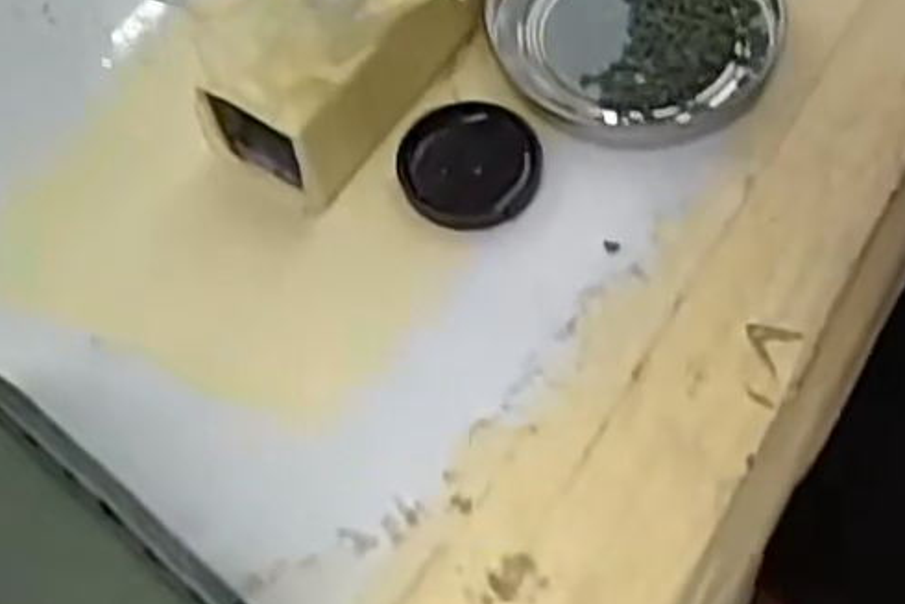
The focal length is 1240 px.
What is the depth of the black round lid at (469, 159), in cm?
31.5
